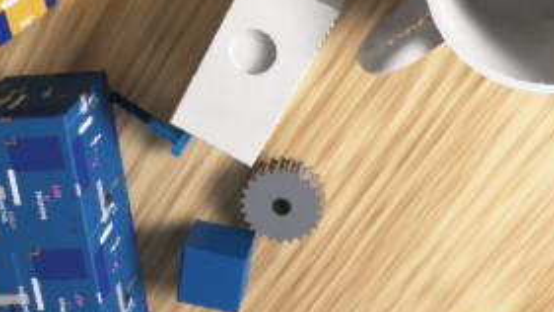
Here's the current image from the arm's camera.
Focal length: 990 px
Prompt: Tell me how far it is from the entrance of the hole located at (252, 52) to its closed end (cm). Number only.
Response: 0.5

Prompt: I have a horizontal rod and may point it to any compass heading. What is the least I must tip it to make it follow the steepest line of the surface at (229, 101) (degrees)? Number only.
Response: 0

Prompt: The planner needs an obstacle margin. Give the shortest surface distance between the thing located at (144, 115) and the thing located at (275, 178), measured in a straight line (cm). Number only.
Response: 3.2

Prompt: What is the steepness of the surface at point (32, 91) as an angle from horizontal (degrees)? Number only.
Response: 90

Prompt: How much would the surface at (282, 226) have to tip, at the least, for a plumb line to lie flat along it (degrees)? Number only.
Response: 89

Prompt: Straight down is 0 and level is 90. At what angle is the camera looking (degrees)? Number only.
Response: 25

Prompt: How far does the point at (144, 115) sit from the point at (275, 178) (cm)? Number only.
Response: 6.4

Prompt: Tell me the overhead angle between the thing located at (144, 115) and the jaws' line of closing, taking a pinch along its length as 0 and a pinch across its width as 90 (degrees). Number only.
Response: 33

